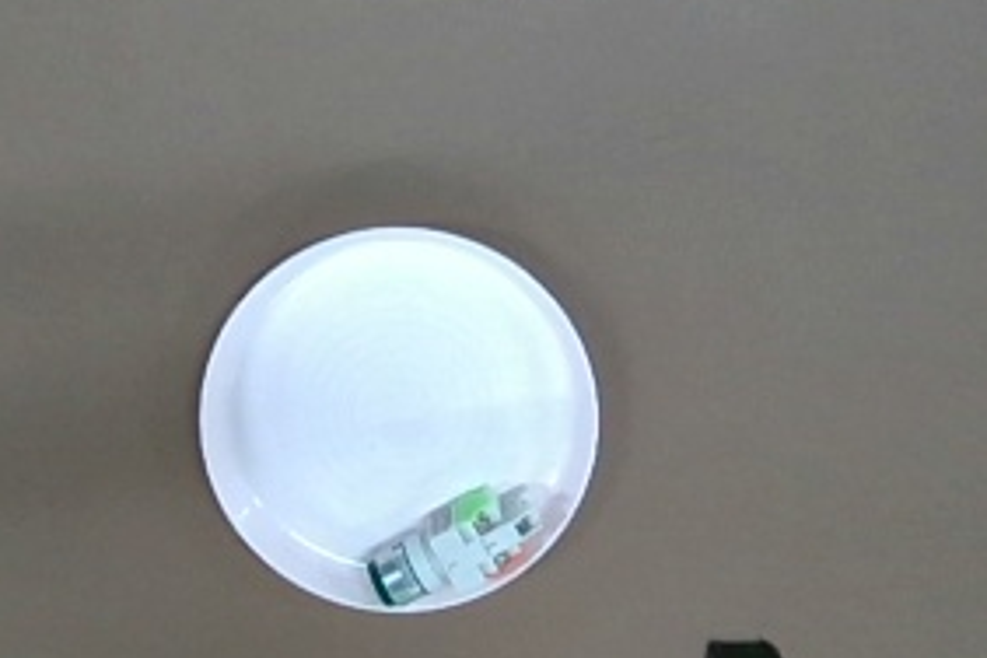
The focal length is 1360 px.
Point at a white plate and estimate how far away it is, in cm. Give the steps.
Position in the image: (400, 372)
Edge pixels: (201, 420), (596, 420)
Size in the image = 596 − 201 = 395 px
Real size ≈ 18.5 cm
Distance = focal length × real size / size in the image = 1360 × 18.5 / 395 = 63.7 cm
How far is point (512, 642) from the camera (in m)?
0.658
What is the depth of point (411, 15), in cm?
61.9
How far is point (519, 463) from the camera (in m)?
0.641
